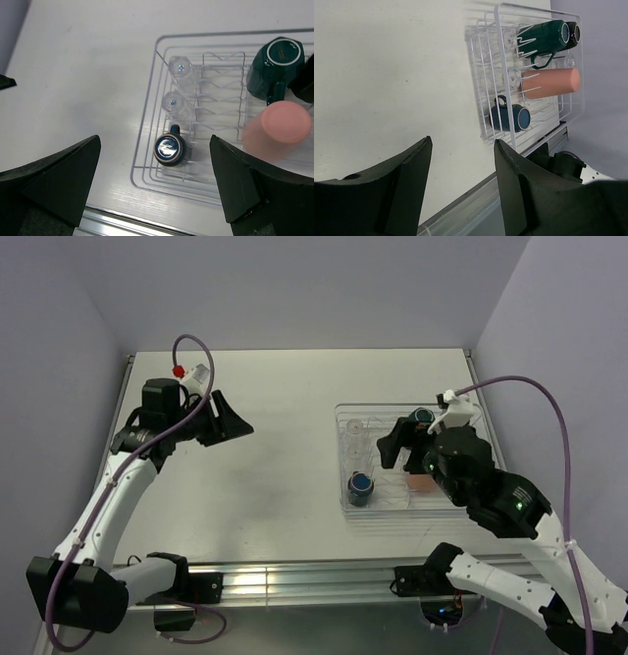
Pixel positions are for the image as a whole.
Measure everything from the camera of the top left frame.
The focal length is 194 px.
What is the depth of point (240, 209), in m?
0.091
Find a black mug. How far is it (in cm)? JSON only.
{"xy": [306, 74], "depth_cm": 31.2}
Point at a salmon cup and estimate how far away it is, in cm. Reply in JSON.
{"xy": [279, 129], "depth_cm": 25.3}
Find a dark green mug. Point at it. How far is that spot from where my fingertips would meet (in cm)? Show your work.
Where the fingertips would meet: pixel (153, 140), depth: about 14.9 cm
Dark green mug: pixel (277, 61), depth: about 29.6 cm
Forward = object depth - fingertip depth = 29.6 - 14.9 = 14.7 cm
Right of the fingertips: about 18.6 cm
Down from the fingertips: about -10.4 cm
Total distance = sqrt(forward^2 + right^2 + down^2) = sqrt(14.7^2 + 18.6^2 + (-10.4)^2) = 25.9 cm
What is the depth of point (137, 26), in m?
0.573
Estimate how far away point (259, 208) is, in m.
0.074
